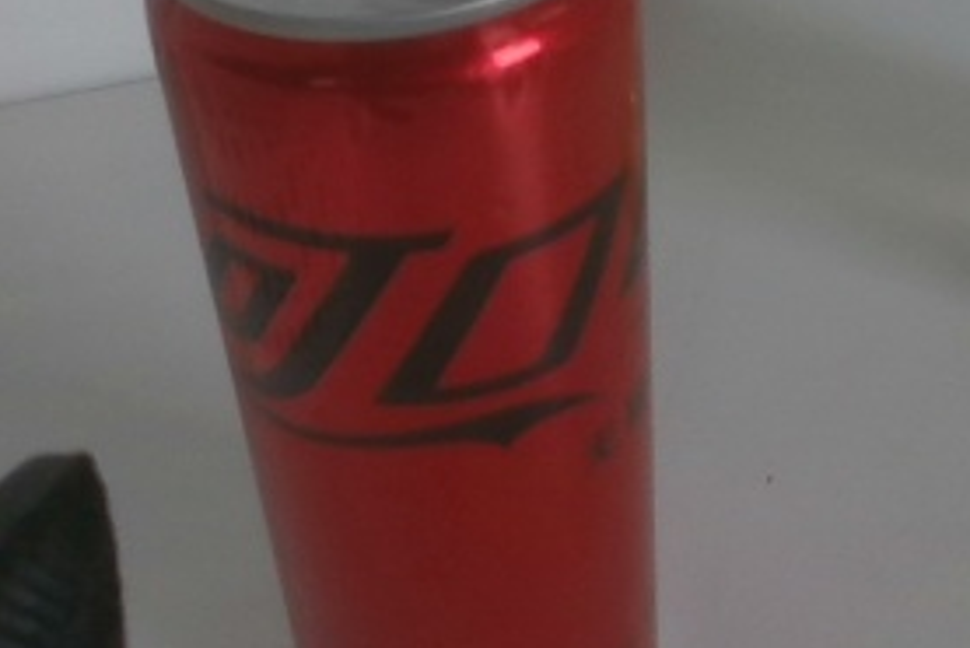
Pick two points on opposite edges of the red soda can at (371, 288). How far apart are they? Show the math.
True size ~ 5.3 cm
Edge pixels: (216, 298), (646, 271)
Size in the image = sqrt((646 - 216)**2 + (298 - 271)**2) = 431 px
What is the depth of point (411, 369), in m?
0.179
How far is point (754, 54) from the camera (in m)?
0.422
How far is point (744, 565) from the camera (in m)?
0.284
